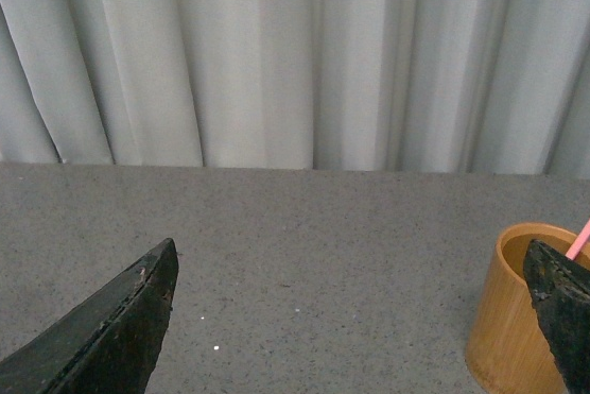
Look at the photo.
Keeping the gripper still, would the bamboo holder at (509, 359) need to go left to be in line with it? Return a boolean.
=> True
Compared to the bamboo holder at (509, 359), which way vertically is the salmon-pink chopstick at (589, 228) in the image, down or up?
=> Up.
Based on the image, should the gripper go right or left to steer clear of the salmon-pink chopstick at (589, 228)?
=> Left.
